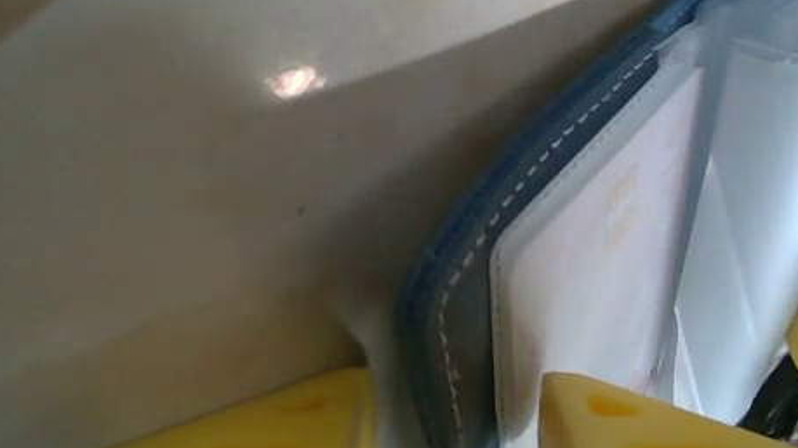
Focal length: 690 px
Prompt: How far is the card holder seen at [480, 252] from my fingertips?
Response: 0.025 metres

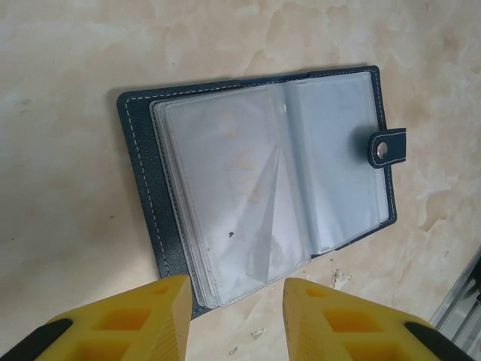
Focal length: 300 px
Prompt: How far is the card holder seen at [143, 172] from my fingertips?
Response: 0.063 metres

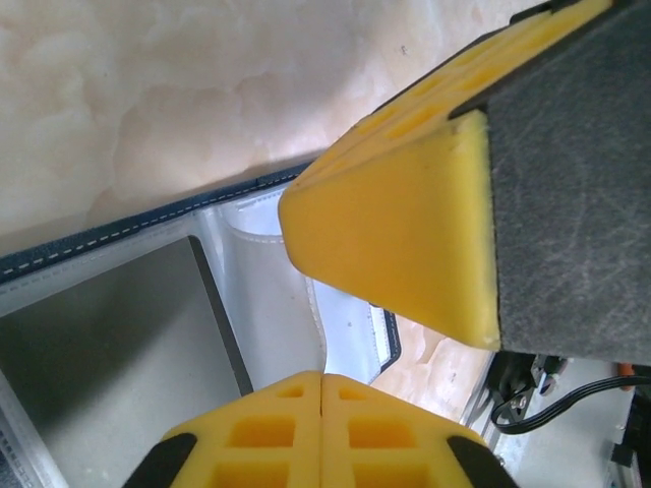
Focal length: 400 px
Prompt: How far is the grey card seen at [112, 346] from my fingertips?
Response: 0.062 metres

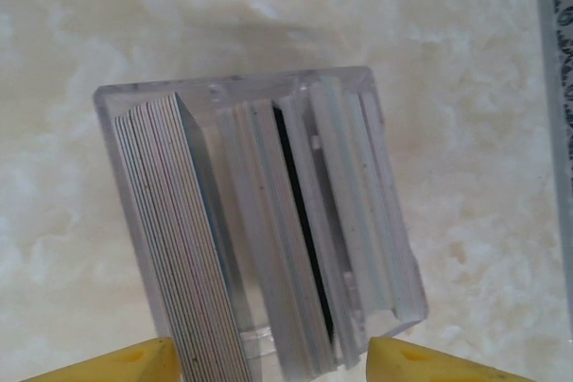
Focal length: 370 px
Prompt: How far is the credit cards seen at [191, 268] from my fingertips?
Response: 0.030 metres

